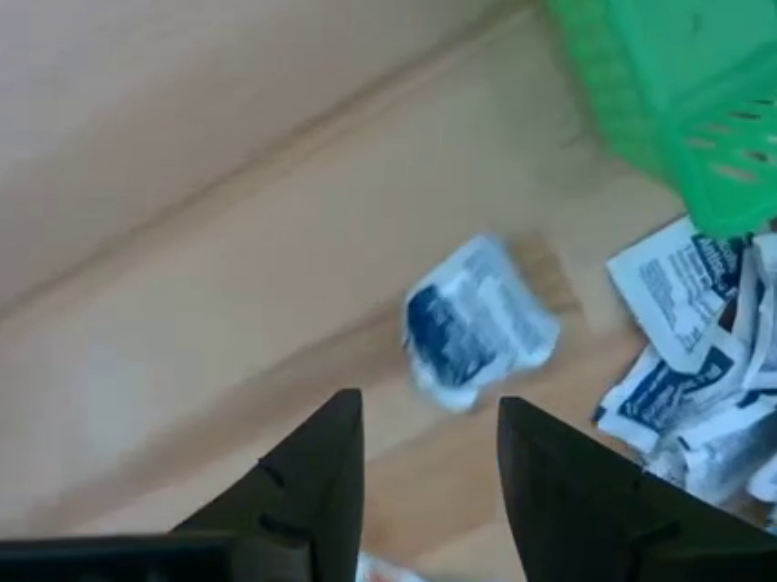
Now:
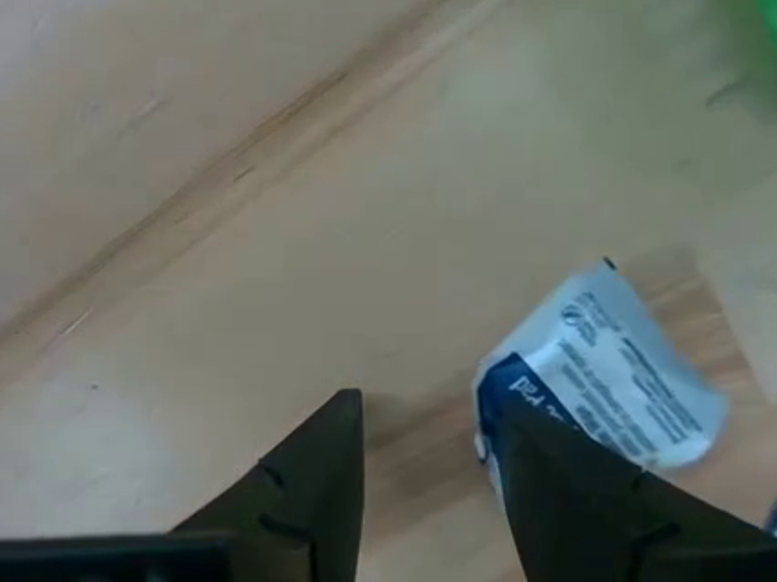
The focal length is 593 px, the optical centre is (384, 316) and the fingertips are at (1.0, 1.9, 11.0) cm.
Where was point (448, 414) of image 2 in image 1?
[387, 320]
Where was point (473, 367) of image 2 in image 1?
[404, 292]
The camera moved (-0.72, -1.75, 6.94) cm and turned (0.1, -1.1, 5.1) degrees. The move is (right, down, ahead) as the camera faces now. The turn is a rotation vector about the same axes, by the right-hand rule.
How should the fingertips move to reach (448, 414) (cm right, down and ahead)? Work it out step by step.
Same point in image 1: (387, 320)
Lens distortion: small
Corrected for the turn = (387, 320) rotated by (-0.1, 1.1, -5.1) degrees = (399, 320)
Shift in y = 320 - 414 = -94 px
Pixels from centre = 320 - 316 = 4 px
Depth = (focal length · move down - pixels from centre · move ahead) / shift = (593 · (-1.75) - 4 · 6.94) / (-94) = (-1037.75 - 27.76) / (-94) = -1065.51 / (-94) = 11.3 cm
Right of the camera = (x - centre x) · depth / focal length = (448 - 384) · 11.3 / 593 = 1.2 cm
Down from the camera = (y - centre y) · depth / focal length = (414 - 316) · 11.3 / 593 = 1.9 cm
Offset = (right, down, depth) - fingertips = (1.2, 1.9, 11.3) - (1.0, 1.9, 11.0) = (0.2, 0.0, 0.3) cm
Between the fingers? yes
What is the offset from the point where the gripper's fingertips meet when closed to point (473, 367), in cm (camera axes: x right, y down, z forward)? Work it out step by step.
Same point in image 1: (404, 292)
Lens distortion: small
Corrected for the turn = (404, 292) rotated by (-0.1, 1.1, -5.1) degrees = (413, 291)
Shift in y = 291 - 367 = -76 px
Pixels from centre = 291 - 316 = -25 px
Depth = (focal length · move down - pixels from centre · move ahead) / shift = (593 · (-1.75) - (-25) · 6.94) / (-76) = (-1037.75 - (-173.5)) / (-76) = -864.25 / (-76) = 11.4 cm
Right of the camera = (x - centre x) · depth / focal length = (473 - 384) · 11.4 / 593 = 1.7 cm
Down from the camera = (y - centre y) · depth / focal length = (367 - 316) · 11.4 / 593 = 1.0 cm
Offset = (right, down, depth) - fingertips = (1.7, 1.0, 11.4) - (1.0, 1.9, 11.0) = (0.7, -0.9, 0.4) cm
Between the fingers? maybe
